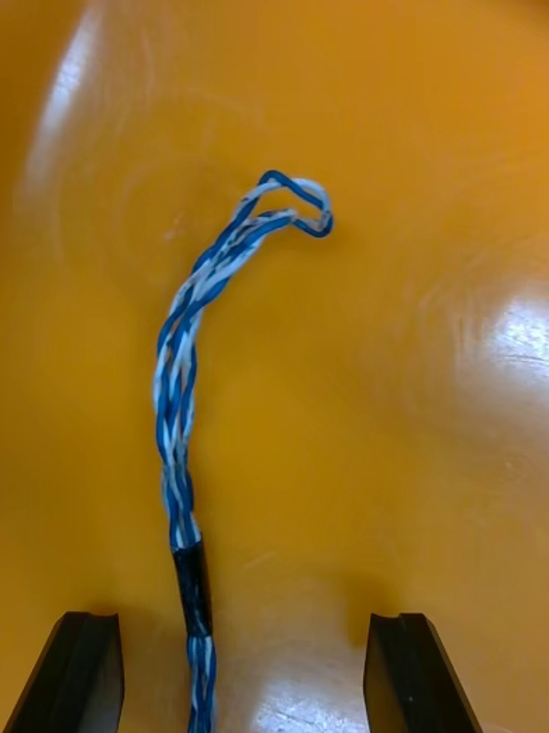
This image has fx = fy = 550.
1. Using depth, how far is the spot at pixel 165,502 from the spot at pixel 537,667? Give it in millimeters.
Straight line: 84 millimetres.
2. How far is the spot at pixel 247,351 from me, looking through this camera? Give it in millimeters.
Close to 97 millimetres.
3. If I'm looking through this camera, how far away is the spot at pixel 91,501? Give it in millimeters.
101 millimetres or so.
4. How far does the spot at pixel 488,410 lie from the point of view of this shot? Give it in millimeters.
The spot at pixel 488,410 sits about 102 millimetres away.
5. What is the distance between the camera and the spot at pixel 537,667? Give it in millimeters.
116 millimetres or so.
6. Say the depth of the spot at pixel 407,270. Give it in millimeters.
Around 96 millimetres.
